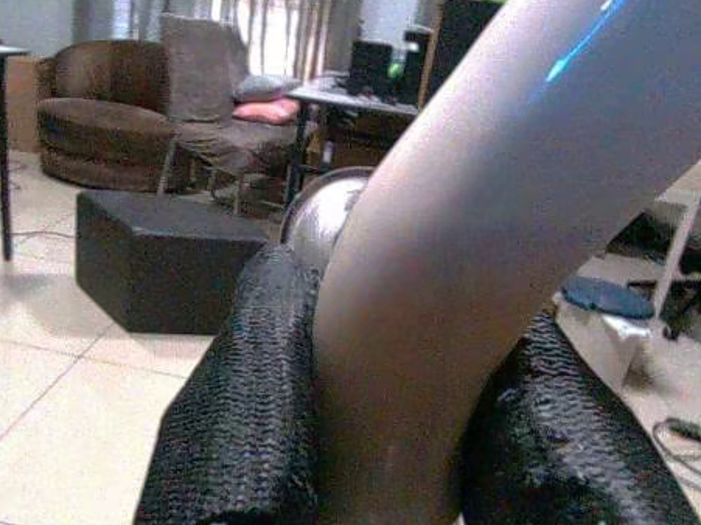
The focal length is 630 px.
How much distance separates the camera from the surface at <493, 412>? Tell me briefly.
Roughly 68 mm.

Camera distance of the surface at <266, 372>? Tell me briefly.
Around 64 mm.

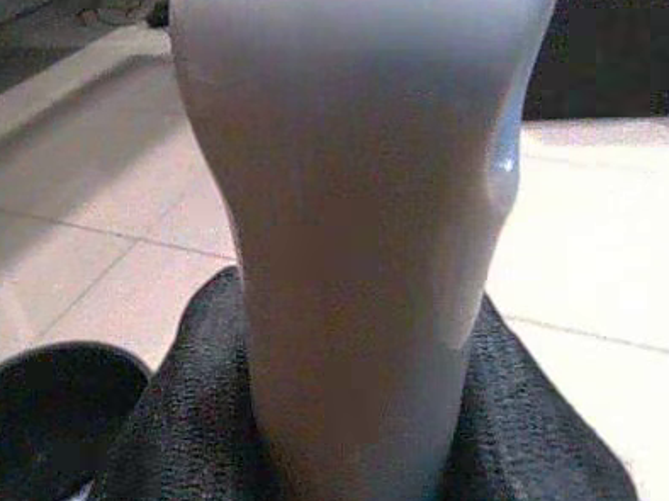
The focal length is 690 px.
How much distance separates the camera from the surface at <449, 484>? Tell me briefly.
Roughly 68 mm.

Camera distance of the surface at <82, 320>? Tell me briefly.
Around 1123 mm.

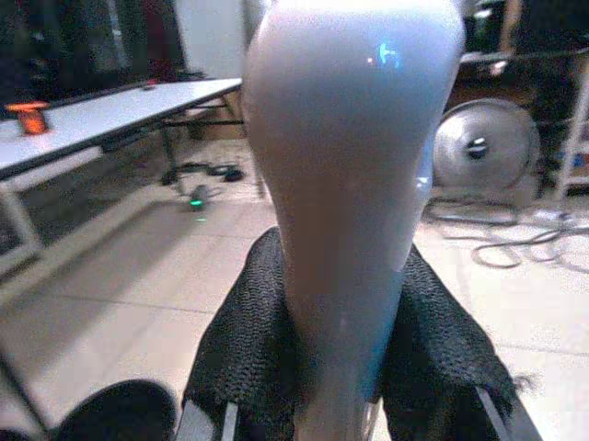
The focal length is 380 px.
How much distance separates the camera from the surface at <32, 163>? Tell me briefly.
Roughly 804 mm.

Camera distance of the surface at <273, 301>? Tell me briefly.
Around 63 mm.

